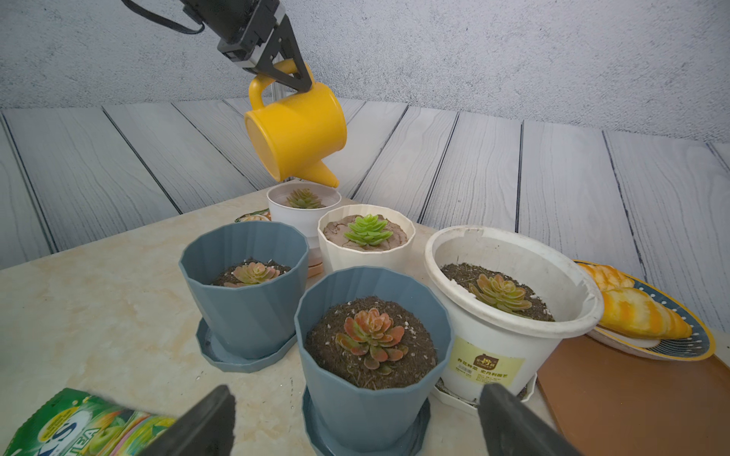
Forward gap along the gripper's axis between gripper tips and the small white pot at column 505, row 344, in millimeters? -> 102 millimeters
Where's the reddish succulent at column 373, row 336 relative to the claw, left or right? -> Right
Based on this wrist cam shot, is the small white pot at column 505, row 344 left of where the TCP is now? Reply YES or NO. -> NO
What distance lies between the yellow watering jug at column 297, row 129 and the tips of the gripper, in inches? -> 12.7 inches
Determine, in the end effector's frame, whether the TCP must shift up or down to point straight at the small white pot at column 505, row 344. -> Down
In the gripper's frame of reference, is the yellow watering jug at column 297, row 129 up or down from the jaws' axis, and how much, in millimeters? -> Up by 62 millimeters
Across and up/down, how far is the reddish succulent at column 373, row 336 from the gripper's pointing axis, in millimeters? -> Right by 11 millimeters, down by 81 millimeters
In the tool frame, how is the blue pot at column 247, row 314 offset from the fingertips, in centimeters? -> Left by 11.6 centimeters, down by 8.9 centimeters, forward by 13.9 centimeters
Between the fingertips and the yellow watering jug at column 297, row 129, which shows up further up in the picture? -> The yellow watering jug at column 297, row 129
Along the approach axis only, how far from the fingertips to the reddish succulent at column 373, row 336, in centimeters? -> 10.4 centimeters
